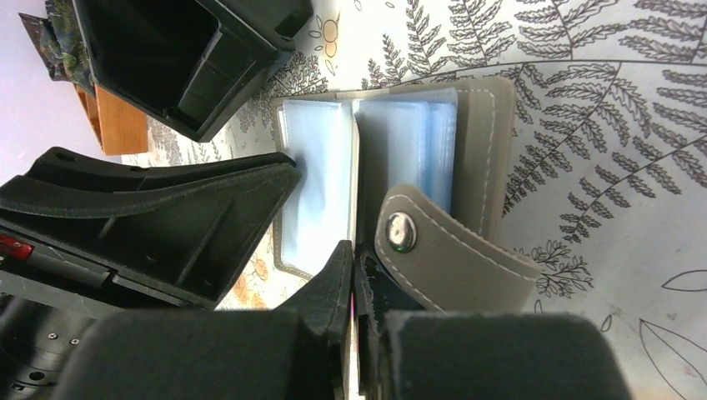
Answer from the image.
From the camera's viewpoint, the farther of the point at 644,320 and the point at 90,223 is the point at 90,223.
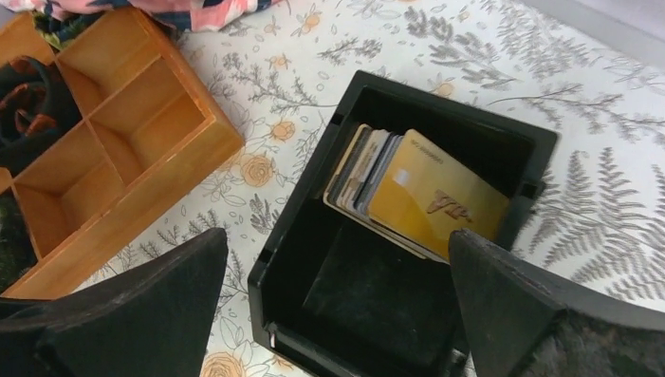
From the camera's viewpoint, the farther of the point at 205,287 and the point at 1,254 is the point at 1,254.
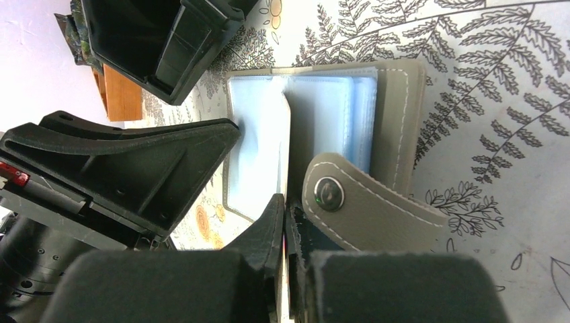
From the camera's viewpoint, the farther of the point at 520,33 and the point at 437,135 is the point at 437,135.
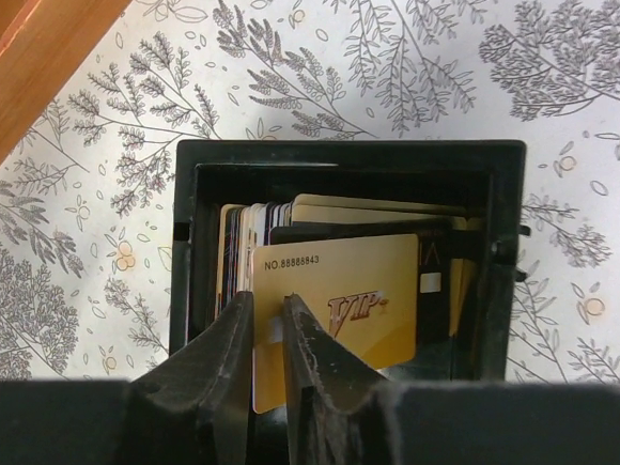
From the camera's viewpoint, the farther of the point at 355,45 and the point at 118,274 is the point at 118,274.
